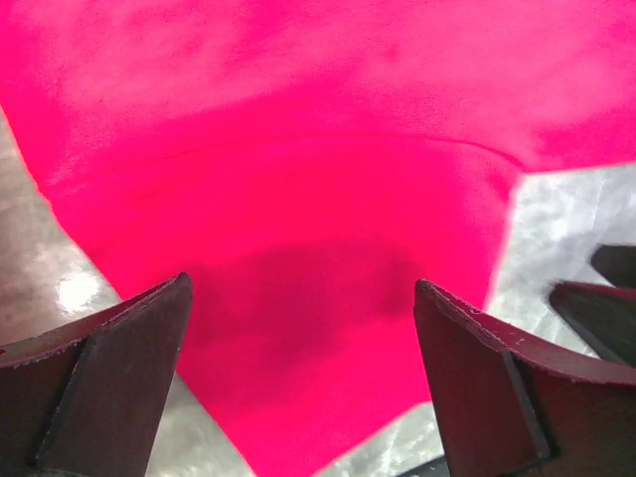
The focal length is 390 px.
Q1. What depth would a depth sensor at the camera report for the point at (224, 152)?
(a) 84 millimeters
(b) 45 millimeters
(c) 156 millimeters
A1. c

Q2. What depth would a depth sensor at the camera report for the point at (206, 207)?
(a) 316 millimeters
(b) 447 millimeters
(c) 158 millimeters
(d) 223 millimeters
A2. c

Q3. What depth would a depth sensor at the camera report for the point at (77, 227)?
(a) 237 millimeters
(b) 144 millimeters
(c) 645 millimeters
(d) 391 millimeters
A3. b

